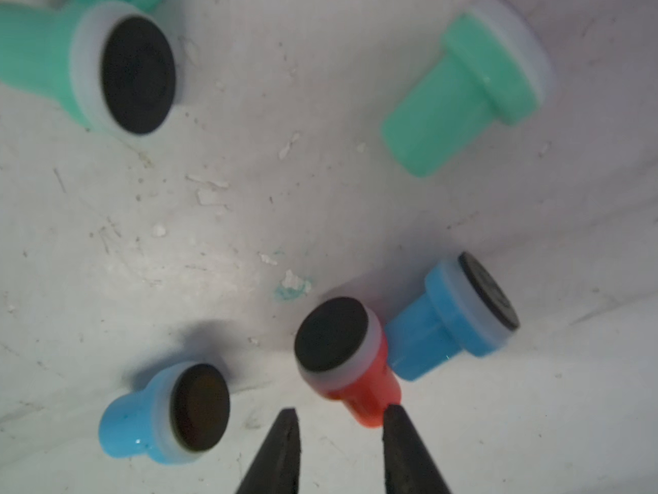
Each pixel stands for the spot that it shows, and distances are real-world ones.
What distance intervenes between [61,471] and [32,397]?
3.4 cm

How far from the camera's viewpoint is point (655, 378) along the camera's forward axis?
12.4 centimetres

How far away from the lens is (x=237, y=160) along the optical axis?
0.319 feet

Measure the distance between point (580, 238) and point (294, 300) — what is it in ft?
0.304

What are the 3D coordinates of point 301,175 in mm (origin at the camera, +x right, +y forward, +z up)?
(-8, 98, 20)

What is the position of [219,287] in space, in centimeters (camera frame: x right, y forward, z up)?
(-3.5, 11.1, -1.2)

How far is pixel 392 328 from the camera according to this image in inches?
4.02

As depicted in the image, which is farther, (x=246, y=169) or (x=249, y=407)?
(x=249, y=407)

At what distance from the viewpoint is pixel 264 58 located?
0.088 meters

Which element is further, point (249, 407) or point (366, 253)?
point (249, 407)

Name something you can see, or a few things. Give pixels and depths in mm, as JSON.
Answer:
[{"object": "red stamp", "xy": [345, 355], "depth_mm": 94}, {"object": "blue stamp", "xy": [455, 324], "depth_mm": 88}]

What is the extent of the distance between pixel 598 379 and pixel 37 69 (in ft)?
0.608

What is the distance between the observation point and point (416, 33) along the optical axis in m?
0.086

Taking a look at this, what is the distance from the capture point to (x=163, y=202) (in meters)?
0.102

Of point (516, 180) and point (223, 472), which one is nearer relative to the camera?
point (516, 180)

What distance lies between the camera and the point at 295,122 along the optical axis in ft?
0.307

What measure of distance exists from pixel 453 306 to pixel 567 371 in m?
0.071

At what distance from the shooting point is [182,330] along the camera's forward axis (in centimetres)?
11.7
